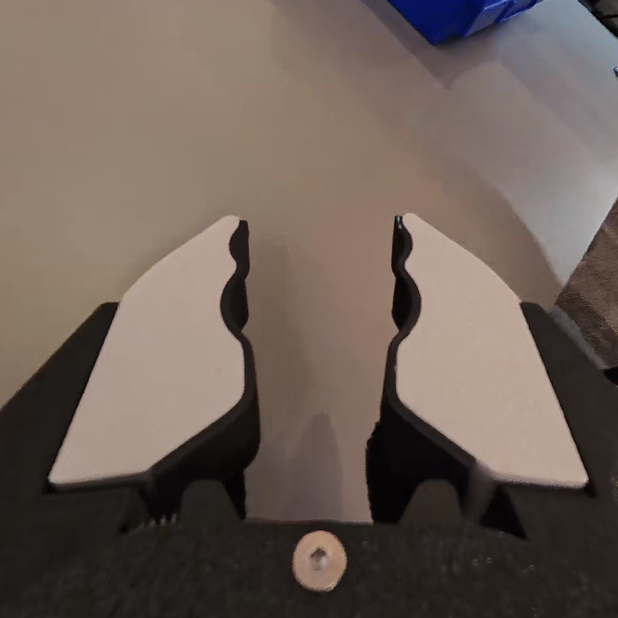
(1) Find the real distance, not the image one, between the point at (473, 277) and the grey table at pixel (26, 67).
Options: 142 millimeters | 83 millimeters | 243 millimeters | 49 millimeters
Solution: 243 millimeters
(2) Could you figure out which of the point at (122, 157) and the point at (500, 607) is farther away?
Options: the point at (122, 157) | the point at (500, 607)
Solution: the point at (122, 157)
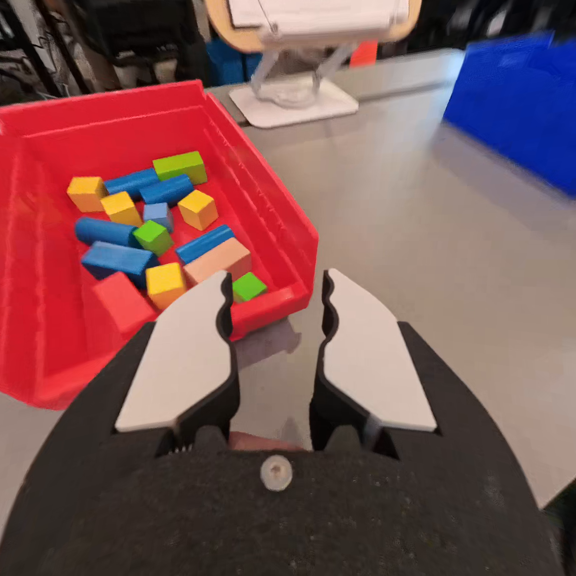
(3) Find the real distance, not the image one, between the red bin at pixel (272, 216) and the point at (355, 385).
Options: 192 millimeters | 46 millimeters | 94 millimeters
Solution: 192 millimeters
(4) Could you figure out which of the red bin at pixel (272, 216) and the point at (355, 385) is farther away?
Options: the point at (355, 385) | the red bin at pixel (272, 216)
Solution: the red bin at pixel (272, 216)
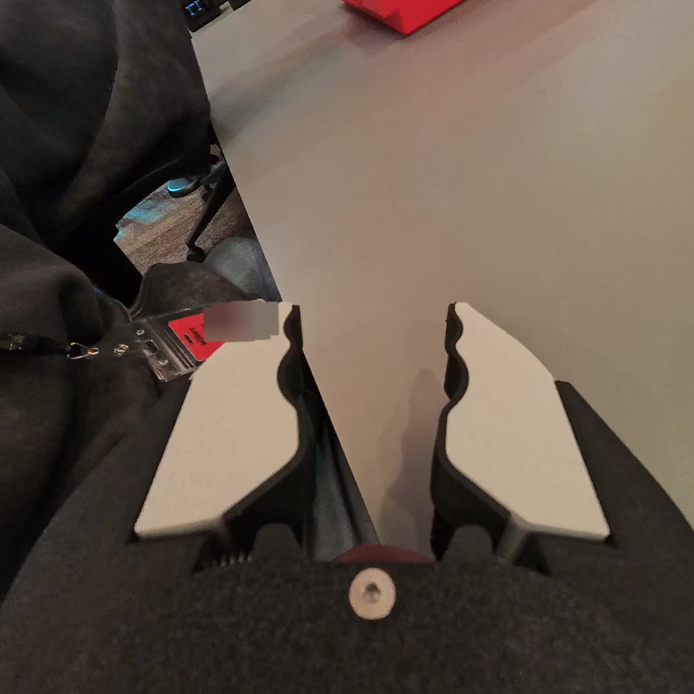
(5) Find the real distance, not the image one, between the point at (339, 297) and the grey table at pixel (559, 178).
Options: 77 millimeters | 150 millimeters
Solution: 150 millimeters
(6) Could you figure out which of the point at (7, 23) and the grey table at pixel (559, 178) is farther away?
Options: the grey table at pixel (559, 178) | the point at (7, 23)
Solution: the point at (7, 23)
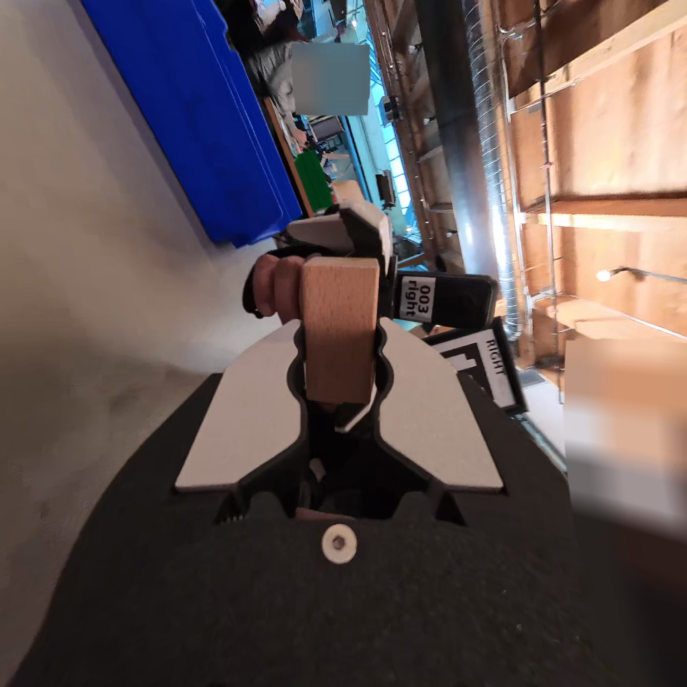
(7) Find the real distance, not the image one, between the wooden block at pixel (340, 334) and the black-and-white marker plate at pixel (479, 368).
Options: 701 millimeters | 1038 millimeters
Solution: 701 millimeters
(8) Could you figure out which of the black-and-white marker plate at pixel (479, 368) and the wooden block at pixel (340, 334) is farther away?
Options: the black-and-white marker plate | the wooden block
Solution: the black-and-white marker plate
